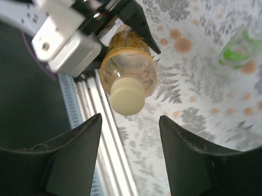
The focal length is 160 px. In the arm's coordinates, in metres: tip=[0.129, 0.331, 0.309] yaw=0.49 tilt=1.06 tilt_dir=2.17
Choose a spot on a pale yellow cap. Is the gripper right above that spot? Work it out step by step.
Pale yellow cap: at (128, 96)
Spot straight below the gripper: (129, 117)
Gap right in the image: about 0.002 m
Gap up in the image: about 0.018 m
Image right, in the arm's axes = (cos(yaw), sin(yaw)) = (cos(0.49), sin(0.49)) = (0.882, 0.471)
Image up, in the arm's axes = (-sin(yaw), cos(yaw)) = (-0.471, 0.882)
Move = gap right * image right + gap up * image up = 0.002 * (0.882, 0.471) + 0.018 * (-0.471, 0.882) = (-0.007, 0.017) m
New position = tip + move = (0.129, 0.331) + (-0.007, 0.017) = (0.122, 0.348) m
Distance to move = sqrt((-0.007)^2 + 0.017^2) = 0.018 m
Lined up (within 0.02 m)? 0.018 < 0.02, so yes
